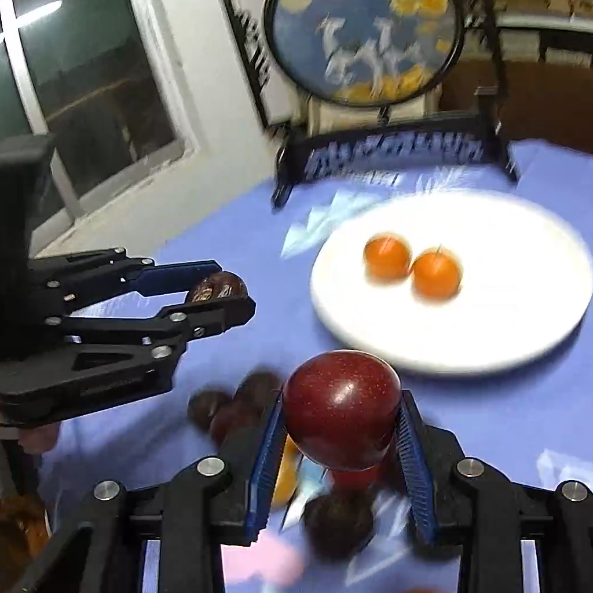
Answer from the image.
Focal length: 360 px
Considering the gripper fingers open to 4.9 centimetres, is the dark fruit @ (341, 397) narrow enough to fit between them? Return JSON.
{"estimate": true}
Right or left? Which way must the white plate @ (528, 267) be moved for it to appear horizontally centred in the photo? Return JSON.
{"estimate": "left"}
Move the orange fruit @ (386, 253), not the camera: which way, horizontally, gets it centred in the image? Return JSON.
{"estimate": "left"}
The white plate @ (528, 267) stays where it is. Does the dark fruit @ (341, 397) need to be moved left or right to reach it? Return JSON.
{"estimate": "right"}
